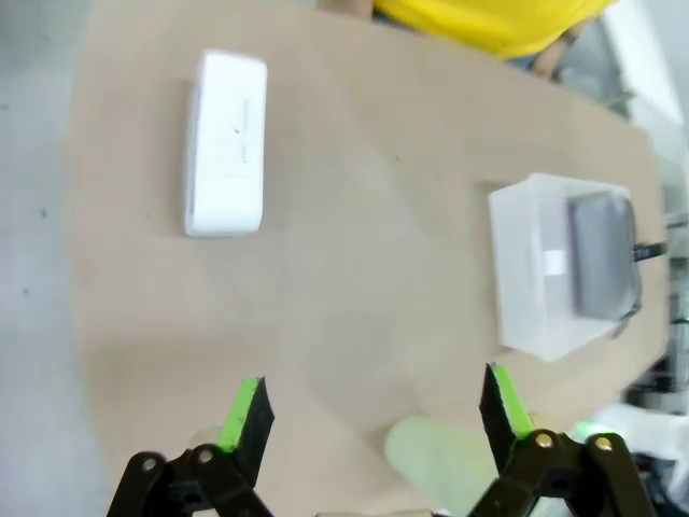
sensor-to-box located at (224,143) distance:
24.7 cm.
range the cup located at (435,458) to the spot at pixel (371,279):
18.1 cm.
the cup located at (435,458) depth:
32.0 cm.
